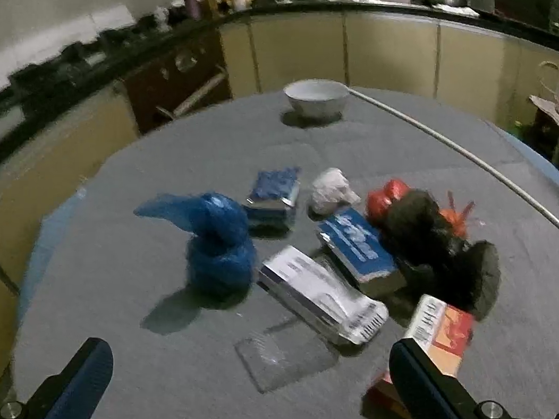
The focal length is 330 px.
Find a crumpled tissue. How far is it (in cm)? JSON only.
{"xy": [329, 196], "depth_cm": 35.9}
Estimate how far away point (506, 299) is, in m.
0.26
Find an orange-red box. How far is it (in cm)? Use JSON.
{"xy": [434, 339], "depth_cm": 20.5}
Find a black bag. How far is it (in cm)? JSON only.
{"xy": [441, 238], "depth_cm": 24.6}
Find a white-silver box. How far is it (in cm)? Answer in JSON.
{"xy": [319, 295], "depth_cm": 28.6}
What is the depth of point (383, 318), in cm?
25.4
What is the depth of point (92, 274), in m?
0.37
